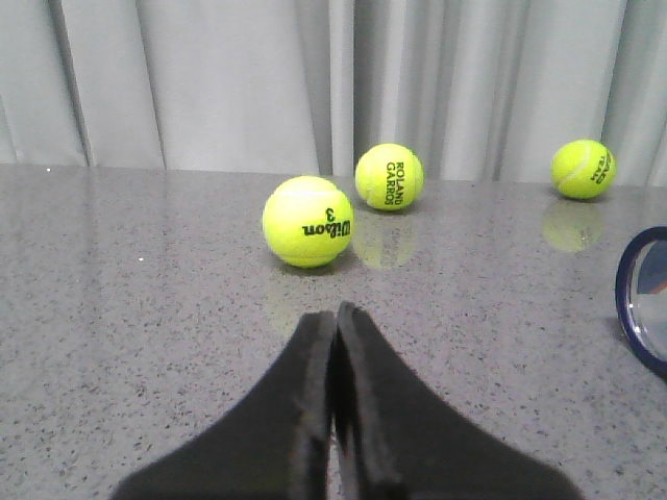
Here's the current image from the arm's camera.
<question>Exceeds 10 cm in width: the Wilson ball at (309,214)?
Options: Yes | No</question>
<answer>No</answer>
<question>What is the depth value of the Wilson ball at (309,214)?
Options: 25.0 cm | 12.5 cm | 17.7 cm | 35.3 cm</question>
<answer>35.3 cm</answer>
